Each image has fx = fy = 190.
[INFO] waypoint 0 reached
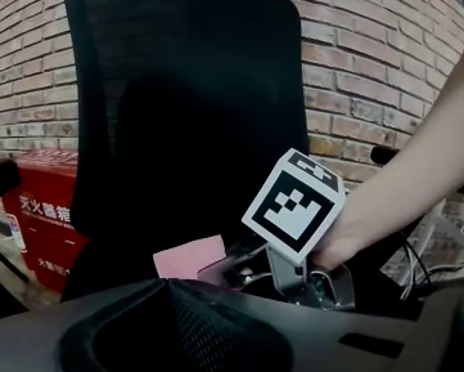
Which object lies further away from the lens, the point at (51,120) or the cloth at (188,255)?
The farther one is the point at (51,120).
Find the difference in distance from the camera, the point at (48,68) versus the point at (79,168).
Just about 173 mm.
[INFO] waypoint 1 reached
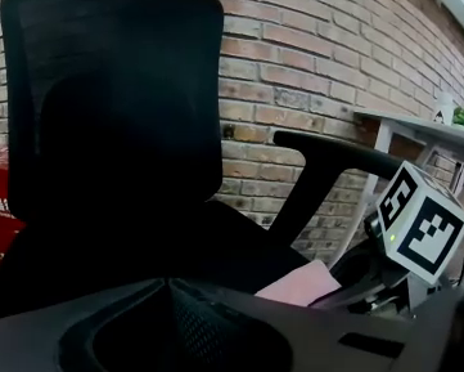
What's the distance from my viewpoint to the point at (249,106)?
The depth is 564 mm.
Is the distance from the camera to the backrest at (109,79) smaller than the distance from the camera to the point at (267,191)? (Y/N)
Y
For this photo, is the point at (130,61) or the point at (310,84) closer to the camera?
The point at (130,61) is nearer the lens.
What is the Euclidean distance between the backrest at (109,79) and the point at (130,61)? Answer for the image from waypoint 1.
Close to 60 mm.
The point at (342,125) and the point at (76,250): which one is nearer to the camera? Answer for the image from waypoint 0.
The point at (76,250) is closer to the camera.
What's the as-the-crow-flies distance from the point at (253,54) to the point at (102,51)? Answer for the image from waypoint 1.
I'd say 406 mm.
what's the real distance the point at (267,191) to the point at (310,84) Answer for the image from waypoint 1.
Estimated: 367 mm.
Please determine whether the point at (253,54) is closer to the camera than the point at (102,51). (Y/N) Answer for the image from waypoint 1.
N
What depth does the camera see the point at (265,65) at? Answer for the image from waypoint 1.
It's roughly 532 mm from the lens.
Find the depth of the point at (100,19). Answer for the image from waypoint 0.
Around 222 mm.
